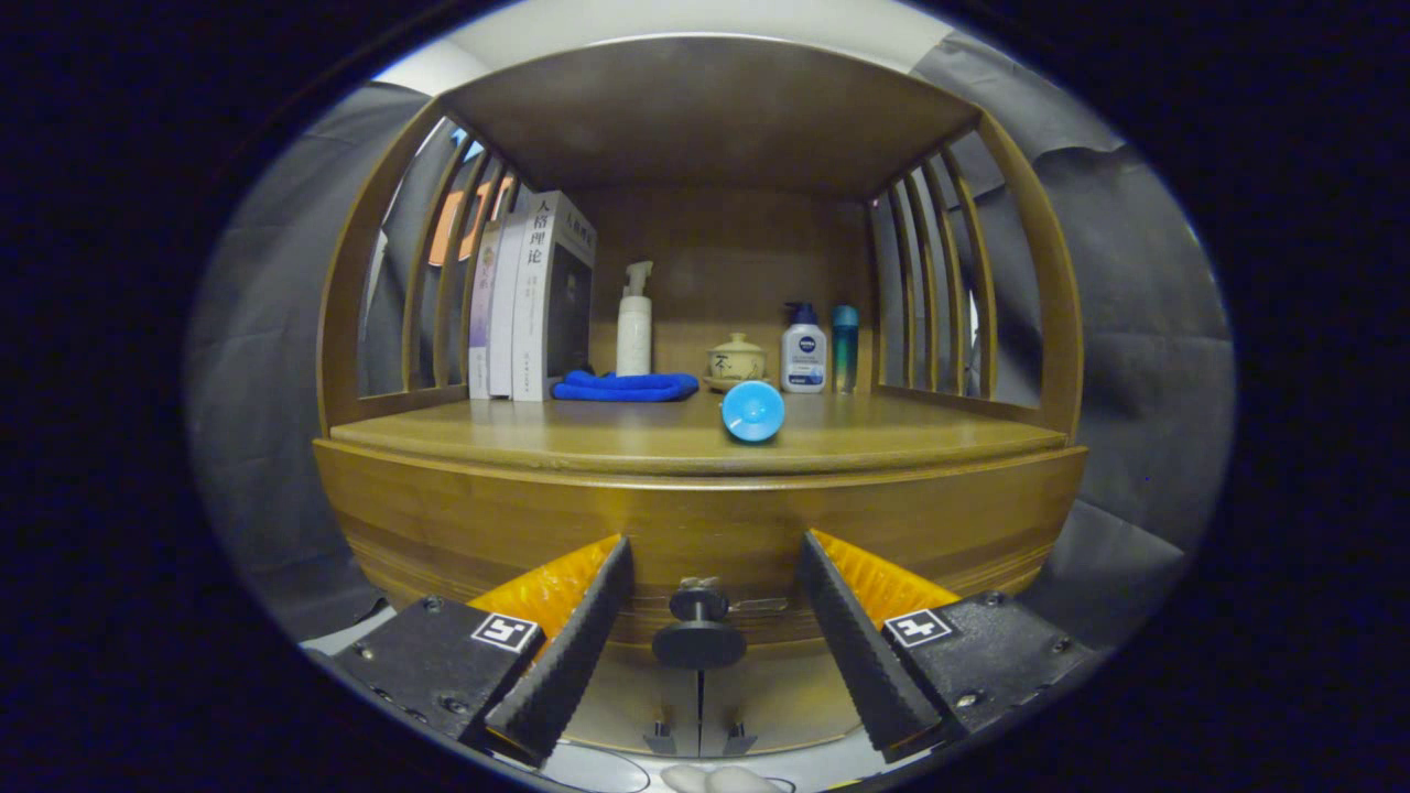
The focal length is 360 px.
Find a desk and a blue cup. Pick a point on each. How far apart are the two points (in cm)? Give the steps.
Desk: pixel (617, 441), depth ≈ 17.1 cm
Blue cup: pixel (752, 411), depth ≈ 17.6 cm
Gap in the image plane ≈ 6.9 cm
Depth gap = 17.6 - 17.1 = 0.5 cm
Distance = √(gap in the image plane² + depth gap²) = √(6.9² + 0.5²) = 6.9 cm
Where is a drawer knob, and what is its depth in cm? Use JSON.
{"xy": [698, 630], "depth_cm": 10.1}
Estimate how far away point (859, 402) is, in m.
0.367
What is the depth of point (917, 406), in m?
0.323
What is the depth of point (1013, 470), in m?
0.144
